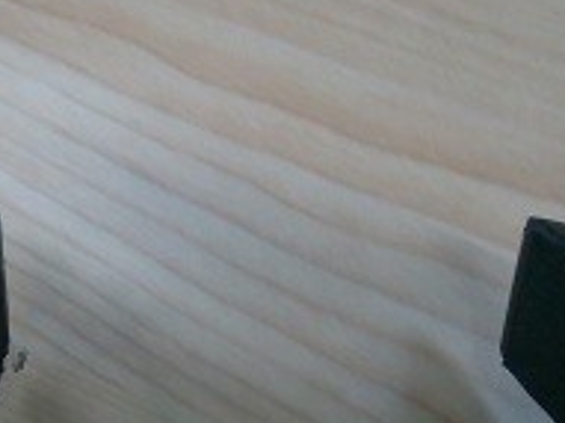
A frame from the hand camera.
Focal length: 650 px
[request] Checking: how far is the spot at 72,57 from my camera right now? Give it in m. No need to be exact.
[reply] 0.14 m
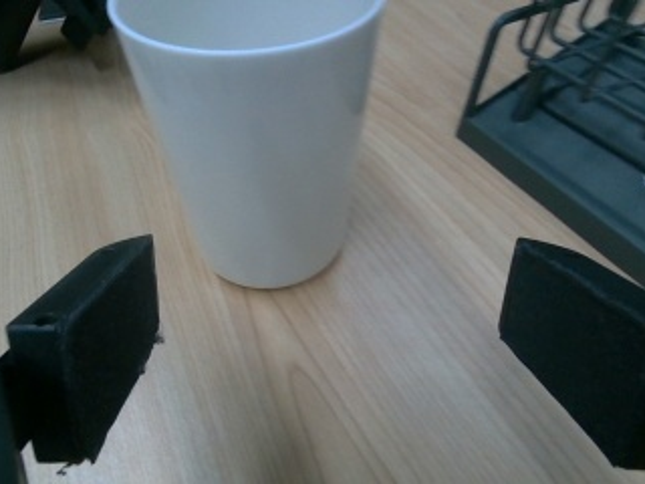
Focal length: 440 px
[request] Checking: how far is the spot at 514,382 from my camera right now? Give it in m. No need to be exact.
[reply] 0.16 m
